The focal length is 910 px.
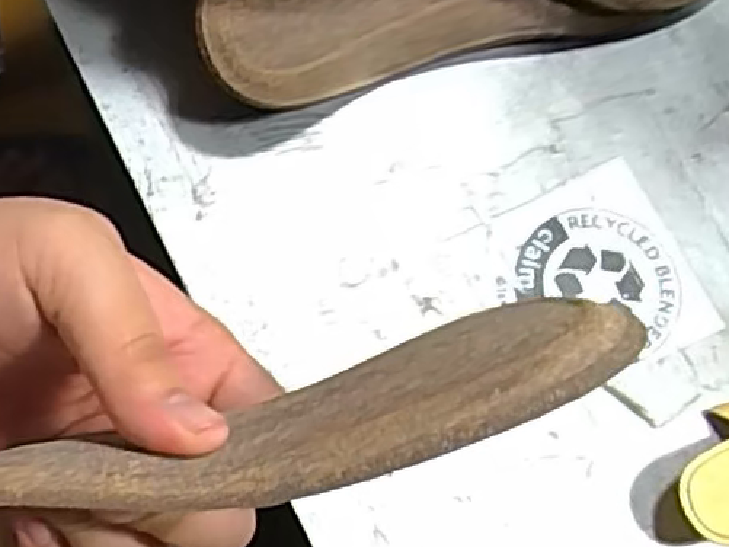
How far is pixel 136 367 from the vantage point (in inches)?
8.70

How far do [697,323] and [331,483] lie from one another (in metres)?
0.27

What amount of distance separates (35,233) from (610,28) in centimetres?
31.4

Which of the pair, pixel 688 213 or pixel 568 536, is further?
pixel 688 213

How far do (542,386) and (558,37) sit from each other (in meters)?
0.28

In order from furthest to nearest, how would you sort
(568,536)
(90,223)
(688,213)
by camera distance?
(688,213) > (568,536) > (90,223)

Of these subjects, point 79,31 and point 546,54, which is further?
point 546,54

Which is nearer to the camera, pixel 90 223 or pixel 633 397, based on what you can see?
pixel 90 223

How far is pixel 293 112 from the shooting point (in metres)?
0.42

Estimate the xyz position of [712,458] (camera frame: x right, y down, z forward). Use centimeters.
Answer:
(13.5, 7.6, 38.8)

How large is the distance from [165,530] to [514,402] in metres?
0.10

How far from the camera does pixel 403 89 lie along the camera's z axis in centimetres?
43.4

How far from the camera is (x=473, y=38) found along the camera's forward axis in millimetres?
439

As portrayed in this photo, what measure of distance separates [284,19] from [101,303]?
19.2 centimetres

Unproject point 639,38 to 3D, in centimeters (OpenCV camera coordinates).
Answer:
(12.1, -10.5, 46.9)

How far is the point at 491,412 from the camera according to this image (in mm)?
201

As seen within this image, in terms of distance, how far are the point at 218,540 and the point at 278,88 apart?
0.20 meters

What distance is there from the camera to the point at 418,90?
43.7 cm

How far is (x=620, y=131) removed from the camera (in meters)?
0.45

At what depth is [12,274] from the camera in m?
0.23

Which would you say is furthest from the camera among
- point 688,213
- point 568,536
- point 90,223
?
point 688,213

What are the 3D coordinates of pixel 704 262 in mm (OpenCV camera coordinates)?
(145, -2, 438)

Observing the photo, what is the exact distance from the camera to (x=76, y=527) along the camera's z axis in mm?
236
